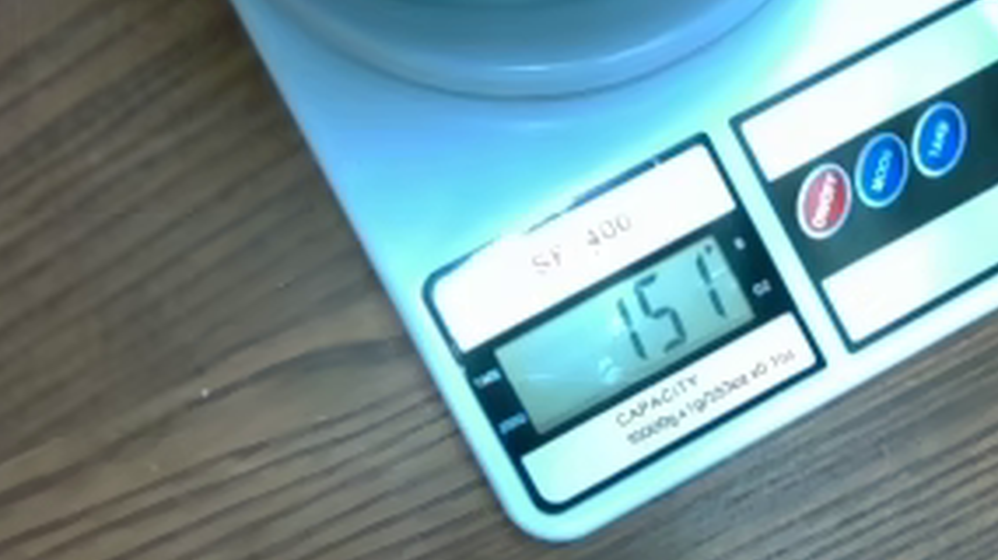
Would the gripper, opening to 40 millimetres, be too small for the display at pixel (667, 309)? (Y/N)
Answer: N.
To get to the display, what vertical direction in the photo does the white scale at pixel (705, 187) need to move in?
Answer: Down.
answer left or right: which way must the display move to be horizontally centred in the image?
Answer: Left.
